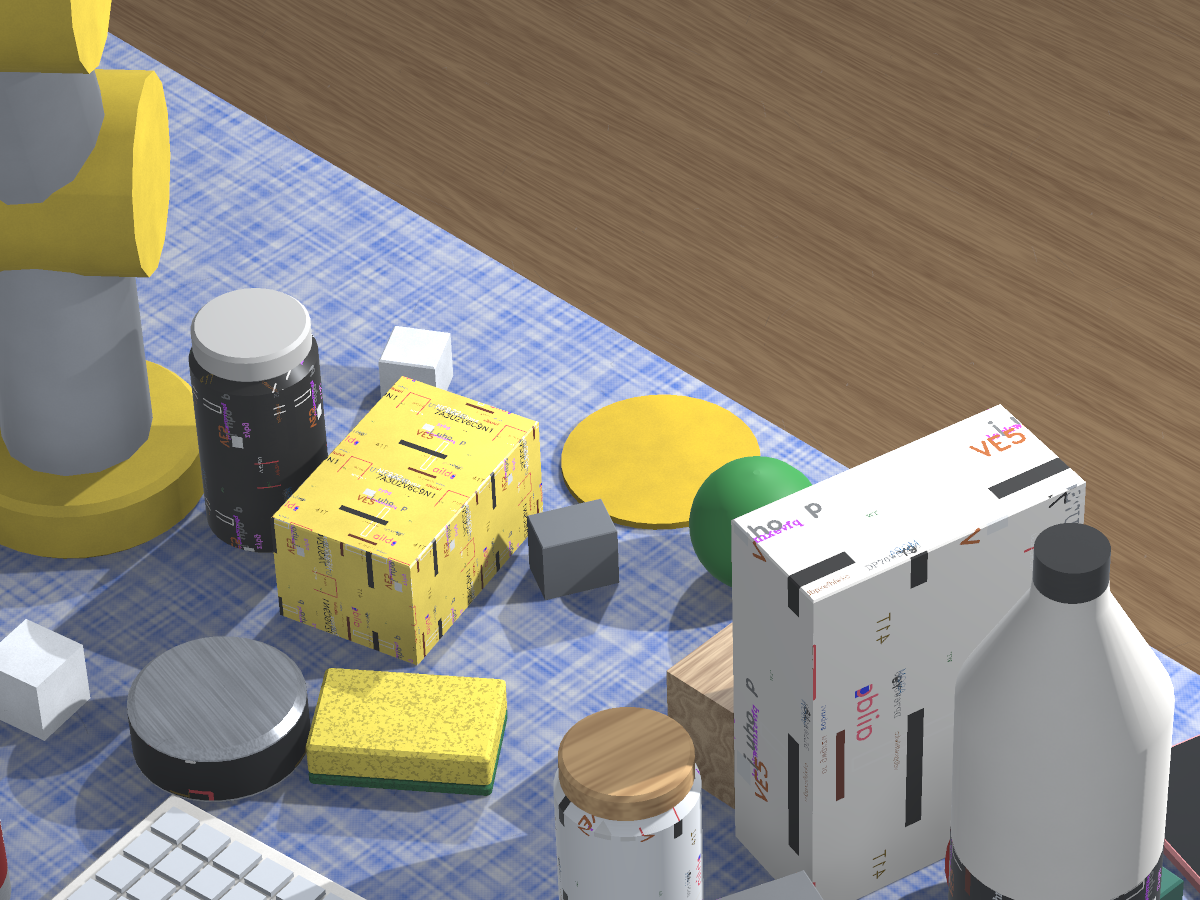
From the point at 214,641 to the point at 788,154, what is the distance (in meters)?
1.480

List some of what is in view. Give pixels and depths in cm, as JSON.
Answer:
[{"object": "bottle", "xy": [1061, 741], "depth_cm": 172.4}]

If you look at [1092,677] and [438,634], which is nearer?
[1092,677]

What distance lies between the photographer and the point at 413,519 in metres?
2.109

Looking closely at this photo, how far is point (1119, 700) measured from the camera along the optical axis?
5.660 ft

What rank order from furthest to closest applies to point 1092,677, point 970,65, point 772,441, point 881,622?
point 970,65 > point 772,441 > point 881,622 > point 1092,677

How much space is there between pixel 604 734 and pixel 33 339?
403 millimetres

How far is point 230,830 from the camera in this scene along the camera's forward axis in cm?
202.3

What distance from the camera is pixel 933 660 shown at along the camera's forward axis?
192.8 centimetres

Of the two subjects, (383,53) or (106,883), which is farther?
(383,53)

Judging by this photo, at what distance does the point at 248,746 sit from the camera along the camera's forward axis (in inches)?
80.20

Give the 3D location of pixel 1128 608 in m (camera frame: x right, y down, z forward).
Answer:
(0.371, 0.111, 3.074)

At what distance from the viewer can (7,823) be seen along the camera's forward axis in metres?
2.050

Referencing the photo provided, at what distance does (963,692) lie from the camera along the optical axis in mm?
1754

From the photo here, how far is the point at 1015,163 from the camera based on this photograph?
3476mm

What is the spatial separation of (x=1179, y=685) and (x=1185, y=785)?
0.077 meters

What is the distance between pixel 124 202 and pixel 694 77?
1.558 metres

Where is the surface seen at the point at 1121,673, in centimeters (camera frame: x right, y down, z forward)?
(20.5, 8.8, 172.5)
